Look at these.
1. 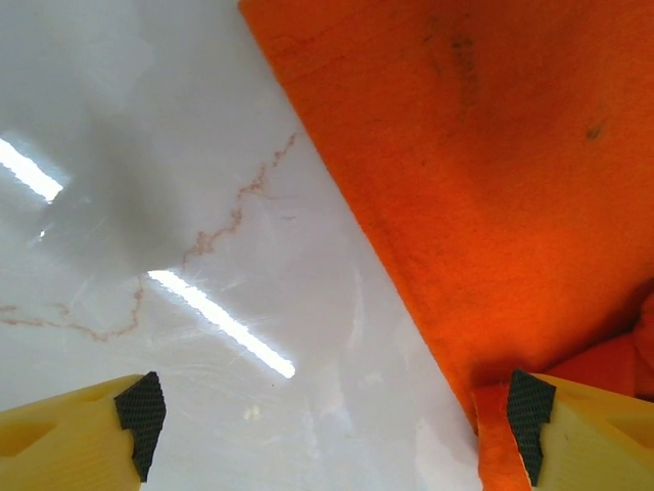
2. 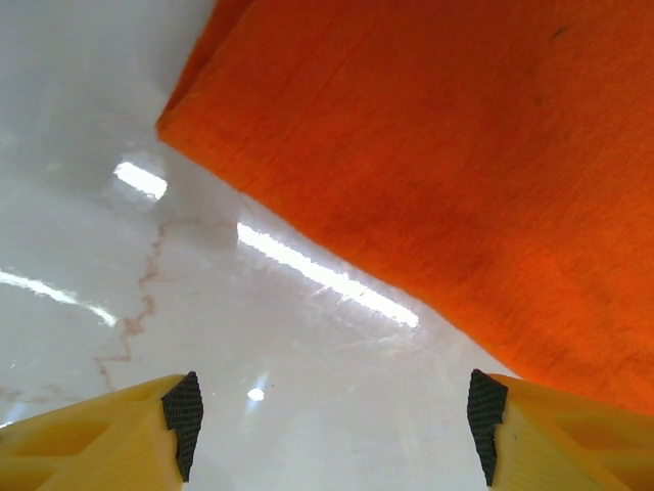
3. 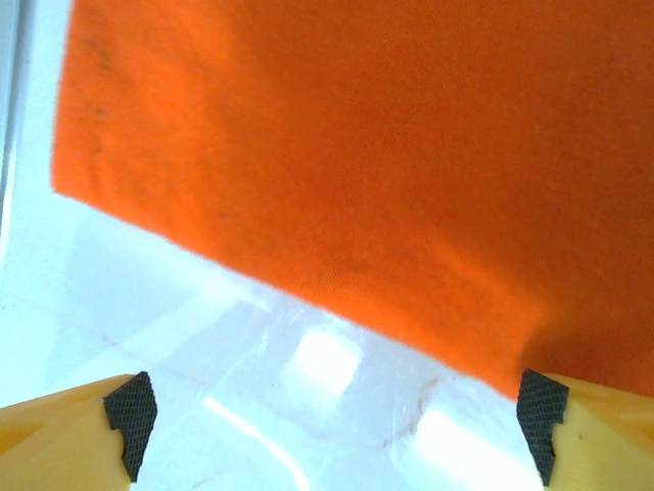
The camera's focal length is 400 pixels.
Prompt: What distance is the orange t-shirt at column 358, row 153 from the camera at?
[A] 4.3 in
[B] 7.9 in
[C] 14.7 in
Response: A

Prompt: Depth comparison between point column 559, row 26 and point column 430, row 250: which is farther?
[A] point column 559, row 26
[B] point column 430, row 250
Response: B

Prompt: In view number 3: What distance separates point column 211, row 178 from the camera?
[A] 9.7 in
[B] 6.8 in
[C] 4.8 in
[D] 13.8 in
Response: C

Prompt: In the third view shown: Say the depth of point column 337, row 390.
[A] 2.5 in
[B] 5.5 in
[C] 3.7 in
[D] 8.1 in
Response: B

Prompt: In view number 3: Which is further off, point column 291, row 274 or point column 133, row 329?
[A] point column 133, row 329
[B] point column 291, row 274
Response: A

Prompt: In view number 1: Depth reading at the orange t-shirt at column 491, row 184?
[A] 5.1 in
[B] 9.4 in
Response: A

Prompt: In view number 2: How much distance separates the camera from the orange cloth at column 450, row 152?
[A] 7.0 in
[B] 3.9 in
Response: B

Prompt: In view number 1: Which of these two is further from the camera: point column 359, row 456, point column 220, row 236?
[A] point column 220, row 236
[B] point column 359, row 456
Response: B

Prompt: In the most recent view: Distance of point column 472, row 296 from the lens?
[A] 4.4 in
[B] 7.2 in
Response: A

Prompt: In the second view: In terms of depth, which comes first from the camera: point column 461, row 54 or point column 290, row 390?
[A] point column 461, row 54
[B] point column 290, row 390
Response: A

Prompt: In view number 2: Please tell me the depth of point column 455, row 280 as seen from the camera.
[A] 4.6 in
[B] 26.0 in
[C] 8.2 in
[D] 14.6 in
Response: A

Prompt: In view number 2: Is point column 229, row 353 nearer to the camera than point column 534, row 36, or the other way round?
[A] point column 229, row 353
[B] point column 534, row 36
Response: B

